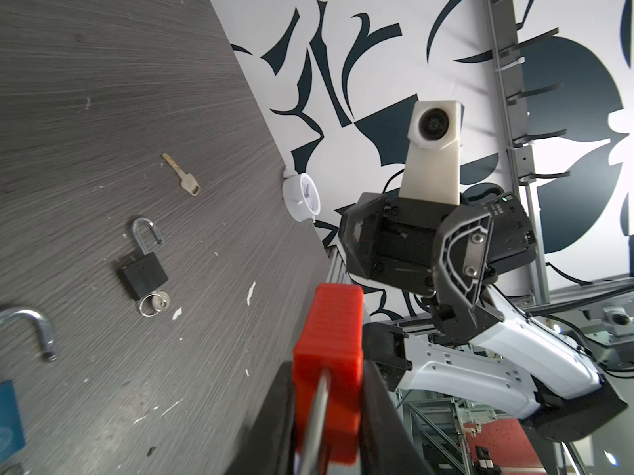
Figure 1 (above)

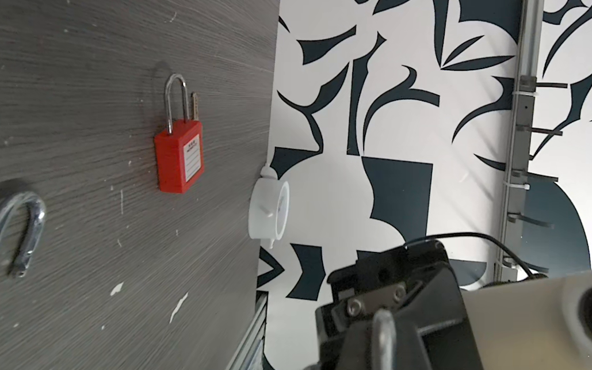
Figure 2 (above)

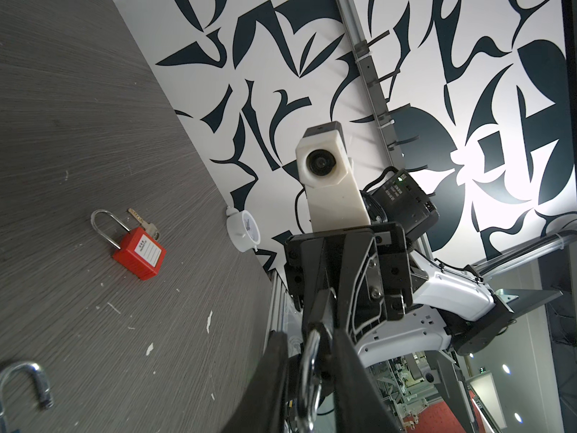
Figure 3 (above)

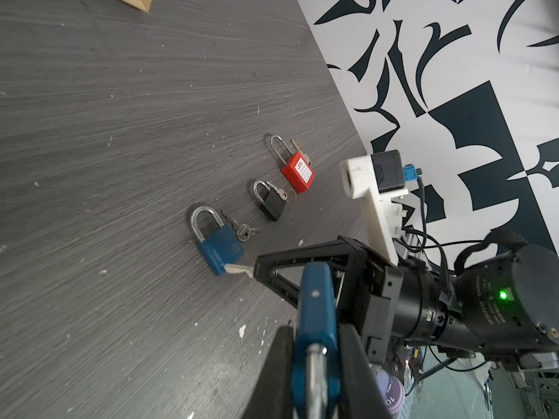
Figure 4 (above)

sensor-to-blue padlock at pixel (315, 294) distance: 9 centimetres
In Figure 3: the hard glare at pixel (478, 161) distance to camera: 63 centimetres
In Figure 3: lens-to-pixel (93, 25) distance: 41 centimetres
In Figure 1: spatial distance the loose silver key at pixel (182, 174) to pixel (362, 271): 23 centimetres
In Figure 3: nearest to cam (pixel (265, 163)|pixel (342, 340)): pixel (342, 340)
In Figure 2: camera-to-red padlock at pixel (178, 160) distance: 33 centimetres
